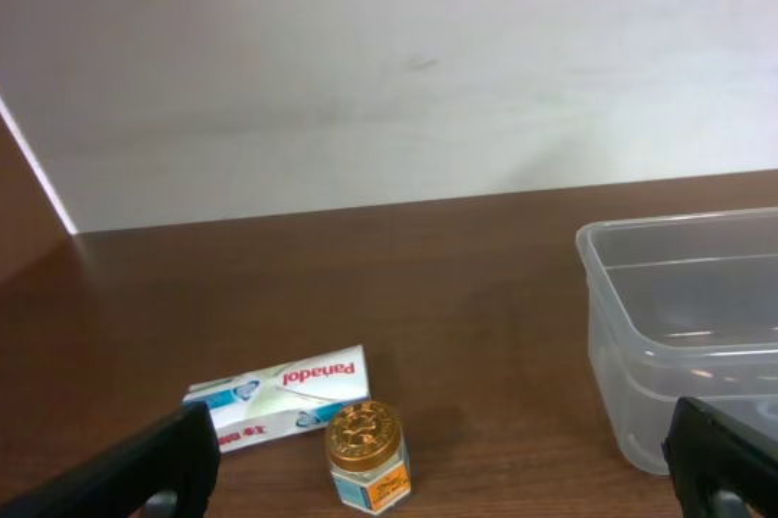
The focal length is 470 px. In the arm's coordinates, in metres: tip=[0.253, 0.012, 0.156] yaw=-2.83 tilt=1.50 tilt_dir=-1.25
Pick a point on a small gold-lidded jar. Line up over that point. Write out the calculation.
Small gold-lidded jar: at (368, 453)
Going straight down, the gripper lands: below the picture
Error right in the picture ≈ -0.051 m
Error up in the picture ≈ 0.088 m
Picture right, in the arm's axes = (cos(yaw), sin(yaw)) = (cos(-2.83), sin(-2.83)) = (-0.952, -0.307)
Picture up, in the arm's axes = (-sin(yaw), cos(yaw)) = (0.307, -0.952)
Move = error right × picture right + error up × picture up = -0.051 × (-0.952, -0.307) + 0.088 × (0.307, -0.952) = (0.076, -0.068) m
Target = tip + move = (0.253, 0.012) + (0.076, -0.068) = (0.329, -0.056) m
Length of the move = √(0.076² + (-0.068)²) = 0.102 m
Already lined up (within 0.02 m)? 0.102 ≥ 0.02, so no
